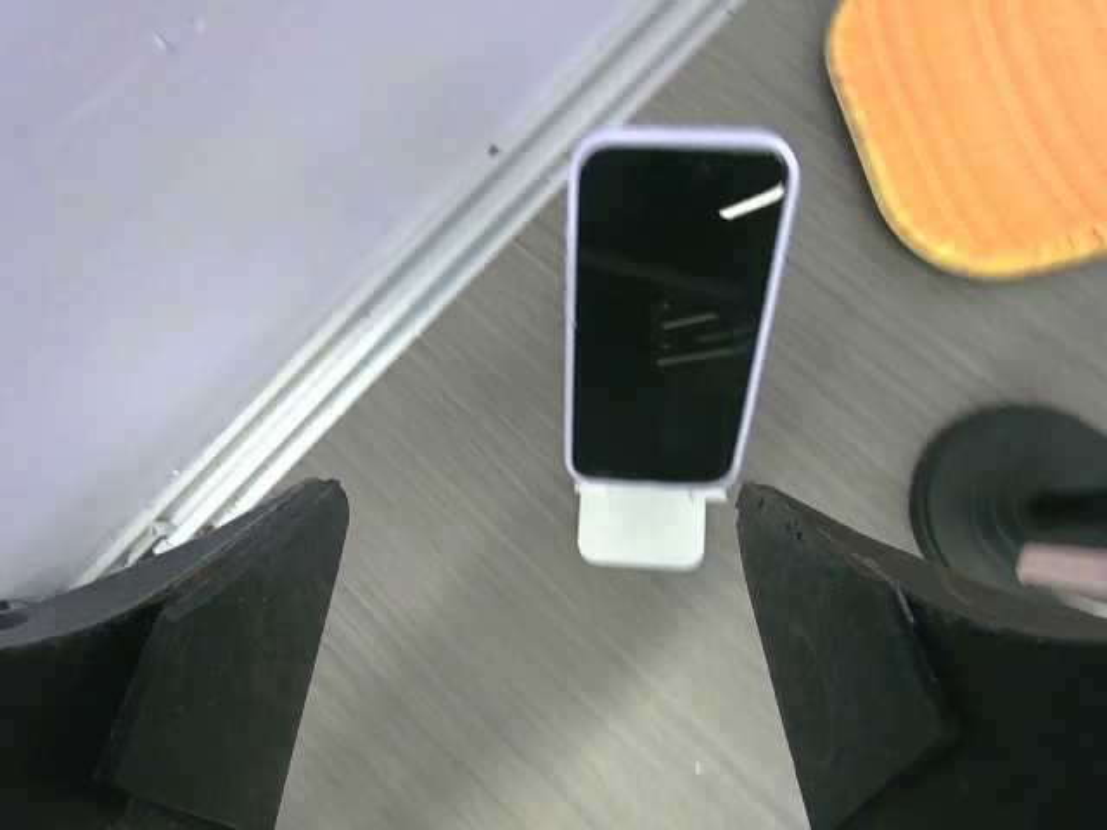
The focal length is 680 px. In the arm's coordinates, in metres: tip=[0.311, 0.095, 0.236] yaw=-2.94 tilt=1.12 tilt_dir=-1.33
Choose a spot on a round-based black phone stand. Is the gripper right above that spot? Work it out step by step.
Round-based black phone stand: pixel (1012, 476)
Going straight down, the gripper lands at: (571, 550)
Offset right in the image: about 0.222 m
Offset up in the image: about 0.034 m
Image right, in the arm's axes = (cos(yaw), sin(yaw)) = (cos(-2.94), sin(-2.94)) = (-0.980, -0.200)
Image up, in the arm's axes = (-sin(yaw), cos(yaw)) = (0.200, -0.980)
Move = offset right * image right + offset up * image up = 0.222 * (-0.980, -0.200) + 0.034 * (0.200, -0.980) = (-0.211, -0.078) m
New position = tip + move = (0.311, 0.095) + (-0.211, -0.078) = (0.100, 0.017) m
Length of the move = sqrt((-0.211)^2 + (-0.078)^2) = 0.225 m
Lined up (within 0.02 m)? 0.225 >= 0.02, so no
